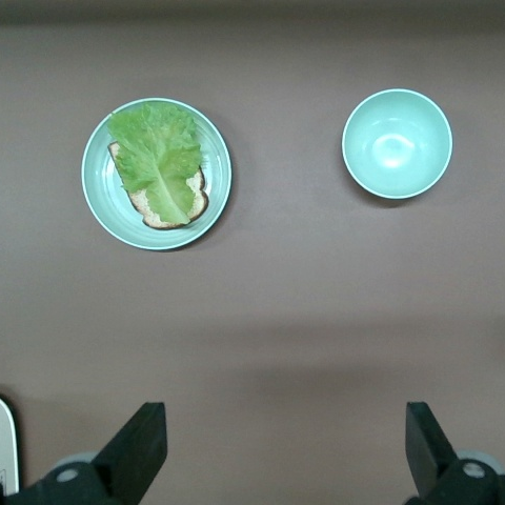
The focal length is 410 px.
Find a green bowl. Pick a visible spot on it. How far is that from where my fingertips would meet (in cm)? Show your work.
Where the fingertips would meet: pixel (287, 411), depth ~ 16.4 cm
Green bowl: pixel (397, 137), depth ~ 53.3 cm
Ahead = object depth - fingertip depth = 53.3 - 16.4 = 36.9 cm
Right of the fingertips ~ 12.1 cm
Down from the fingertips ~ -21.9 cm
Straight-line distance = sqrt(ahead**2 + right**2 + down**2) = sqrt(36.9**2 + 12.1**2 + (-21.9)**2) = 44.6 cm
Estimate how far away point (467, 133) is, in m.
0.545
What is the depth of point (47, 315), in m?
0.566
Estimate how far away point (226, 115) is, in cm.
54.9
